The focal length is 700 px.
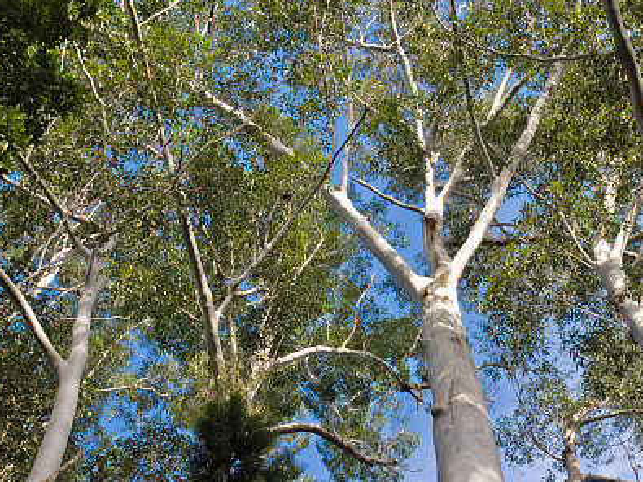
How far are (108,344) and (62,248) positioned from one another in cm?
360

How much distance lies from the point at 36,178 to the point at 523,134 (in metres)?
5.83

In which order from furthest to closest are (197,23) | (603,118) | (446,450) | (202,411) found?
(197,23)
(603,118)
(202,411)
(446,450)

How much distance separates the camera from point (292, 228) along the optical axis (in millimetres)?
11476

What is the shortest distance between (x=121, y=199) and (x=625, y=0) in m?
6.23

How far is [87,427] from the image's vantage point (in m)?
13.0

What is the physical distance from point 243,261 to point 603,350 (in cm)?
565

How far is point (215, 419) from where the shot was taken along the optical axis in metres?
7.01

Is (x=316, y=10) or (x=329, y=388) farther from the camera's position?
(x=329, y=388)

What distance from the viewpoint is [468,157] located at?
1123 cm

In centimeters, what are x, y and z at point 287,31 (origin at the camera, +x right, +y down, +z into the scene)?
(-40, -291, 1062)

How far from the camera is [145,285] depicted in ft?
36.3

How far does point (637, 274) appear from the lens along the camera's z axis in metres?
8.23

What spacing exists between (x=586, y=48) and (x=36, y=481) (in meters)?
7.12

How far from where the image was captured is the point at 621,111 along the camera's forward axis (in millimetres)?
7769

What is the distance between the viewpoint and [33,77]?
5.90 metres

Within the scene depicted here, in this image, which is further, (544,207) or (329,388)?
(329,388)

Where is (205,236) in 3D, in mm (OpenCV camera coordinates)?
(-1558, -15, 10355)

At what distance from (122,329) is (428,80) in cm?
858

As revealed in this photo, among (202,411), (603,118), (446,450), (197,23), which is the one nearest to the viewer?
(446,450)

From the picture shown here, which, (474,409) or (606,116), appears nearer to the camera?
(474,409)

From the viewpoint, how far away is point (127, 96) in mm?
9530

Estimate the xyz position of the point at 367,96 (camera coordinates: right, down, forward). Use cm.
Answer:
(73, -210, 1078)
